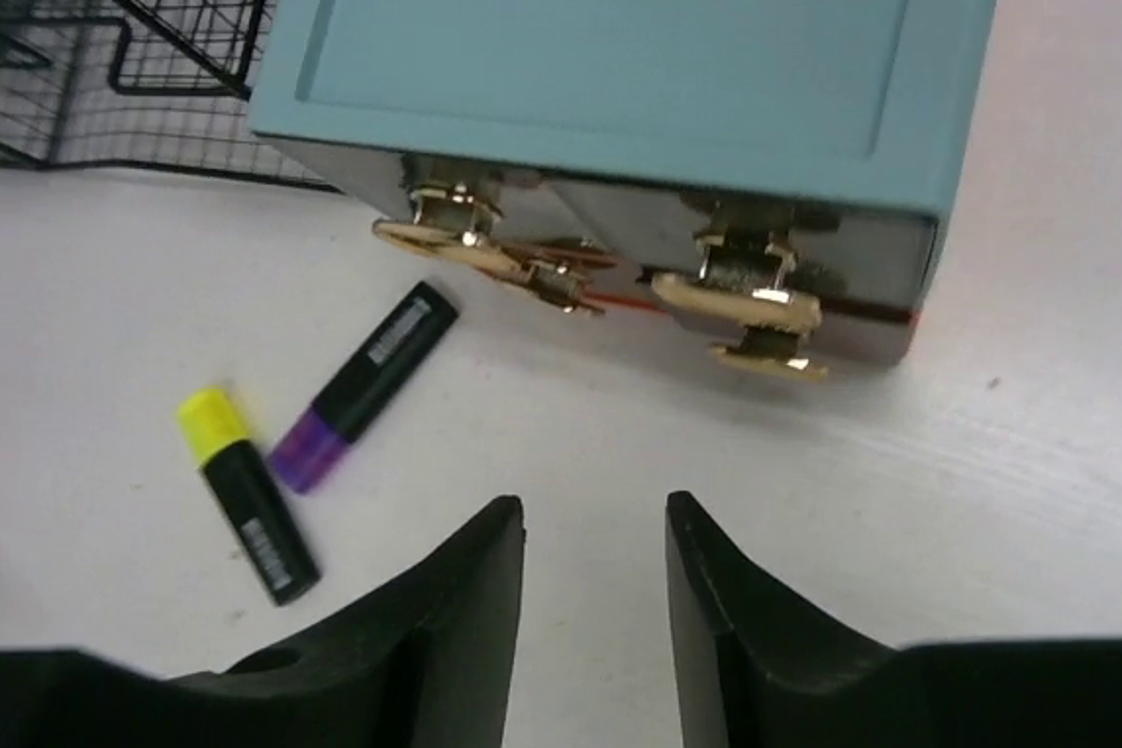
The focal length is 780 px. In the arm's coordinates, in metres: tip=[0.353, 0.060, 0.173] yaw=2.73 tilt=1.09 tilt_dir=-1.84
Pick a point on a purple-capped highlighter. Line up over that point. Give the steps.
Purple-capped highlighter: at (389, 356)
Spot straight below the gripper: (715, 536)
Offset right in the picture ≈ -0.133 m
Offset up in the picture ≈ 0.076 m
Picture right, in the arm's axes = (cos(yaw), sin(yaw)) = (cos(2.73), sin(2.73)) = (-0.916, 0.400)
Picture up, in the arm's axes = (-sin(yaw), cos(yaw)) = (-0.400, -0.916)
Move = offset right × picture right + offset up × picture up = -0.133 × (-0.916, 0.400) + 0.076 × (-0.400, -0.916) = (0.091, -0.123) m
New position = tip + move = (0.353, 0.060) + (0.091, -0.123) = (0.444, -0.063) m
Distance to move = √(0.091² + (-0.123)²) = 0.153 m
Lined up before the move (within 0.02 m)? 0.153 ≥ 0.02, so no
